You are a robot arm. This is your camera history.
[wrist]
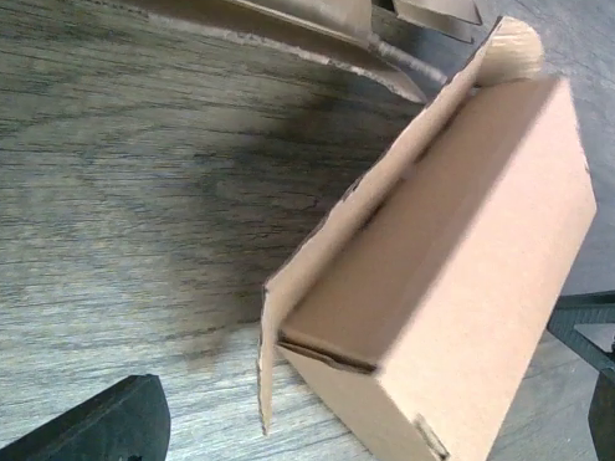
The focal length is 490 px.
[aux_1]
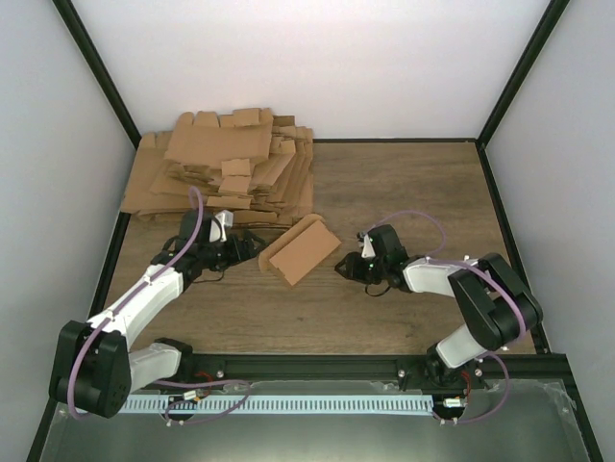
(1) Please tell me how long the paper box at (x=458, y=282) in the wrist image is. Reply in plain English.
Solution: 21.2 centimetres, roughly.
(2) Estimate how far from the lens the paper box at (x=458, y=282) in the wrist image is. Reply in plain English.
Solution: The camera is 18.0 centimetres from the paper box at (x=458, y=282) in the wrist image.
